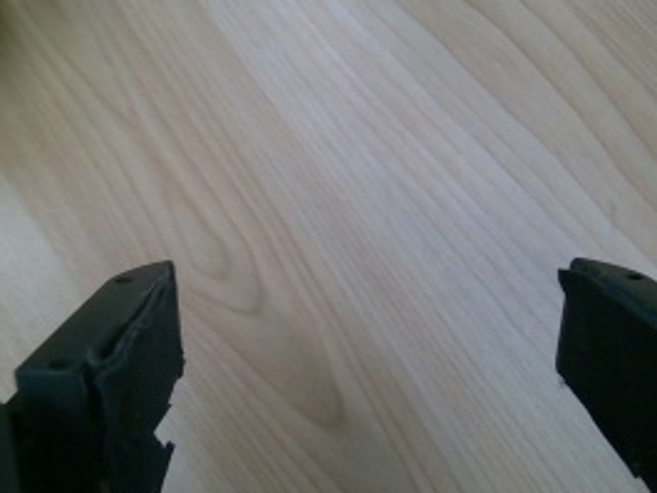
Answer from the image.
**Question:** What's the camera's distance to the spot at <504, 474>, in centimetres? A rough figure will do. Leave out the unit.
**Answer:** 14

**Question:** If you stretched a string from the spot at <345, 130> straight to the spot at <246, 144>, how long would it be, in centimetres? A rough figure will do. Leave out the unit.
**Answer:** 3

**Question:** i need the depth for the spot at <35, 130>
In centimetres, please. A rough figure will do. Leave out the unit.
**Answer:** 16

